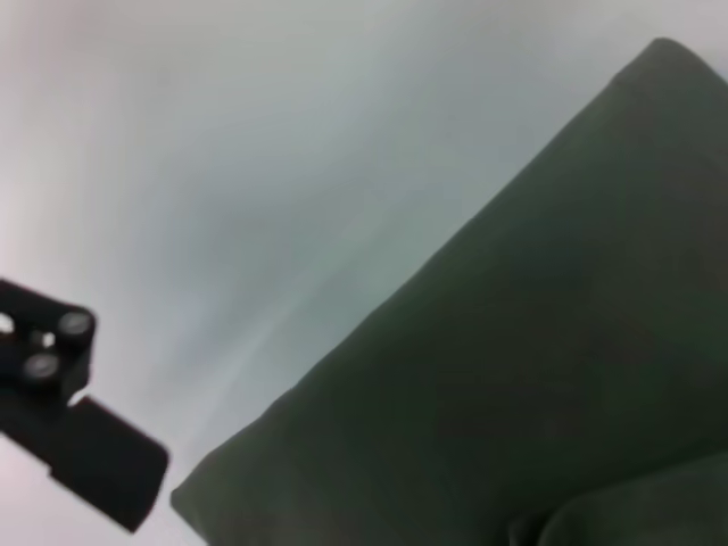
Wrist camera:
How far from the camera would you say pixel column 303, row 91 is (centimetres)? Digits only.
26.5
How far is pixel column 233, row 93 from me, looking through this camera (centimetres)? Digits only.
27.2
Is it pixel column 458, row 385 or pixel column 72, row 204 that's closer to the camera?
pixel column 458, row 385
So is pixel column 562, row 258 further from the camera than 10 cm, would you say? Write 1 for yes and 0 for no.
1
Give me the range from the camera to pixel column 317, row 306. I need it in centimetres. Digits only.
25.3
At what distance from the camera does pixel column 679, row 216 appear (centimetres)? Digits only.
22.4
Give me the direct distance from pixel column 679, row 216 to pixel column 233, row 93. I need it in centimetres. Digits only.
16.9
